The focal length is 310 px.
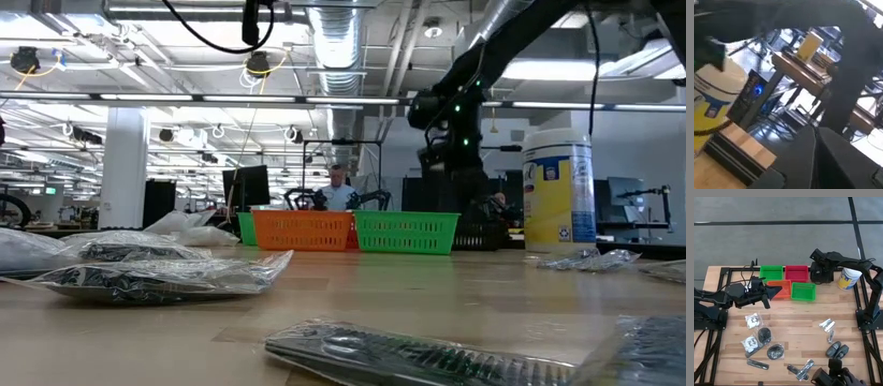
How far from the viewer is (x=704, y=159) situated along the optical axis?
652mm

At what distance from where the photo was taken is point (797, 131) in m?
2.91

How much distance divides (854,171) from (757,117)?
2.23m

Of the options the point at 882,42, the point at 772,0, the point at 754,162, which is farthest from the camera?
the point at 754,162

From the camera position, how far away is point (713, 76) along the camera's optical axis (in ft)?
1.72

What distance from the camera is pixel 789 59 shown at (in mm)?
2031

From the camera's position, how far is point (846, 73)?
1.708 ft

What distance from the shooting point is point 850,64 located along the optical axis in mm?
509

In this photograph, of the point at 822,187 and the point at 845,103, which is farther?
the point at 845,103

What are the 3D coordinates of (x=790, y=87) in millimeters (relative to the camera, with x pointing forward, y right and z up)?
(3045, 24, 72)

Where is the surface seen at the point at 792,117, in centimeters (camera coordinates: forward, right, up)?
(296.2, 4.1, -22.2)

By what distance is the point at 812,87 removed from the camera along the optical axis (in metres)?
1.87

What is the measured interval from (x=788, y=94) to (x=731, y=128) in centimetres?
234.9

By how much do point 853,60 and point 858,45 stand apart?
29mm

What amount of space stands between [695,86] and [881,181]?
0.50m

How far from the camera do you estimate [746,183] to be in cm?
65.7

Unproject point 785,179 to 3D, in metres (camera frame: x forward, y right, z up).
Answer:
(0.068, -0.001, -0.019)

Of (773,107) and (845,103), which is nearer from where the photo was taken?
(845,103)

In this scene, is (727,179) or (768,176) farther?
(727,179)

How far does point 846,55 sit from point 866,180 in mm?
450

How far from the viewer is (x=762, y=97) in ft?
6.81

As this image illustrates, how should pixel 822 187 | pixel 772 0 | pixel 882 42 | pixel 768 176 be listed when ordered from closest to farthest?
pixel 768 176 → pixel 822 187 → pixel 772 0 → pixel 882 42

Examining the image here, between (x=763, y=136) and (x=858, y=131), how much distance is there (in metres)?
1.00
